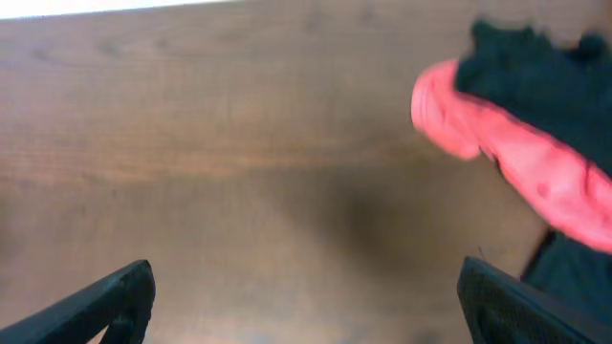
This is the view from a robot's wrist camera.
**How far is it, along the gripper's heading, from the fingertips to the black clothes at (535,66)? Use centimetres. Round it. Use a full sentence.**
The approach depth from the fingertips to the black clothes at (535,66) is about 32 centimetres.

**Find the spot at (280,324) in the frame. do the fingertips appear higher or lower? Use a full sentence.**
The fingertips are higher in the frame.

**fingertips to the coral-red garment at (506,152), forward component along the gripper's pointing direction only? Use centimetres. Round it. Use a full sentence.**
In the gripper's forward direction, the gap from the tips to the coral-red garment at (506,152) measures 25 centimetres.

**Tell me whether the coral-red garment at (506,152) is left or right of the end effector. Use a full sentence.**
With respect to the fingers, the coral-red garment at (506,152) is located on the right.

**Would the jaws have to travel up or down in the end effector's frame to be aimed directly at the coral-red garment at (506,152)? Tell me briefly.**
Move the gripper down.

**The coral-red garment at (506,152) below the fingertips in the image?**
No.

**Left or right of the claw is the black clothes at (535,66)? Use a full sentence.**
In this image, the black clothes at (535,66) sits on the gripper's right.

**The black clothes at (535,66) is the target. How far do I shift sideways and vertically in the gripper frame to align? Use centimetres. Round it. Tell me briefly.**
Shift 28 centimetres to the right and 3 centimetres up.

